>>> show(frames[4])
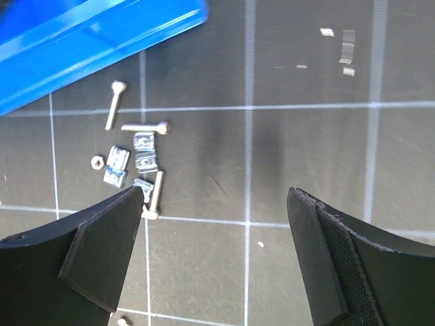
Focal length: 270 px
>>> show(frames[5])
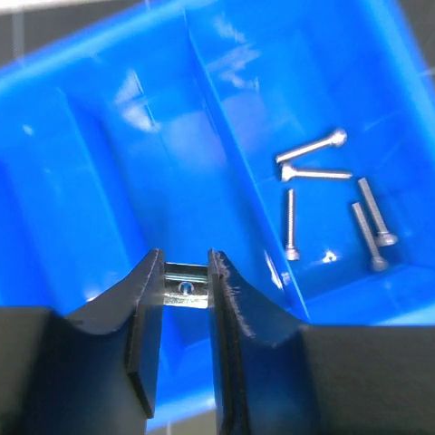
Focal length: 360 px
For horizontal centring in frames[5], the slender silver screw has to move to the left.
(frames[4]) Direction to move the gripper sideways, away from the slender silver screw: right.
